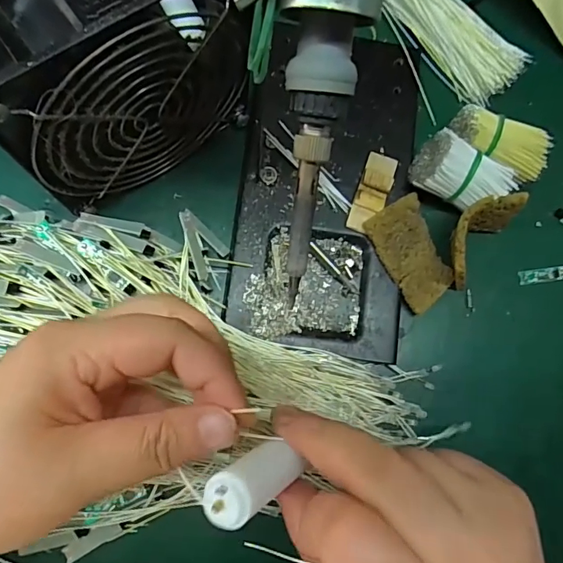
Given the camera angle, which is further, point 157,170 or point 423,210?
point 423,210

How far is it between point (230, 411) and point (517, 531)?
10.0 centimetres

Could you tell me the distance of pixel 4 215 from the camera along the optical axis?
0.845 ft

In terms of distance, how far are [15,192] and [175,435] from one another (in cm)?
19.4

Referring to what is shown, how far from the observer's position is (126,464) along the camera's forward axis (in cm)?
14.6

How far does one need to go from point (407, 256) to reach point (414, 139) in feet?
0.252

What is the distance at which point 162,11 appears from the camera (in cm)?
17.1

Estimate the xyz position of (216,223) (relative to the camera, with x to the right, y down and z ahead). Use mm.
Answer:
(-39, -35, 279)

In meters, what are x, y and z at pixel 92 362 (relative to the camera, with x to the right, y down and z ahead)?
(-0.061, 0.026, 0.149)

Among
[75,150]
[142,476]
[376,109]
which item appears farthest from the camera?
[376,109]

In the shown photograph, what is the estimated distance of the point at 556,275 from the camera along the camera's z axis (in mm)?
295

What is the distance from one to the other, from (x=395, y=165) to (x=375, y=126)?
0.029 metres

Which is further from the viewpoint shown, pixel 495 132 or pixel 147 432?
pixel 495 132

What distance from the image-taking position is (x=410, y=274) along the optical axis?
0.273 metres

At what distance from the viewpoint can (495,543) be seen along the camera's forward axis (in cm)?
14.2

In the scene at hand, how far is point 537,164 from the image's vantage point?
0.278m

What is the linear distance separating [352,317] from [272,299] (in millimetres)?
48

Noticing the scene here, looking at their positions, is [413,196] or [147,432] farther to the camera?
[413,196]

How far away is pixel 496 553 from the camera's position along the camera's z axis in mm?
141

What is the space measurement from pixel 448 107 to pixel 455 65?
0.027 meters

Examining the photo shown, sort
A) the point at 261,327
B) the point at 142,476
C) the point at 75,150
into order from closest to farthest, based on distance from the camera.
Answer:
the point at 142,476
the point at 75,150
the point at 261,327

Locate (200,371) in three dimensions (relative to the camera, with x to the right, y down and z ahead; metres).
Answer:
(-0.028, 0.031, 0.160)

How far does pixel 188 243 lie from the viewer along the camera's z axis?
24.9cm
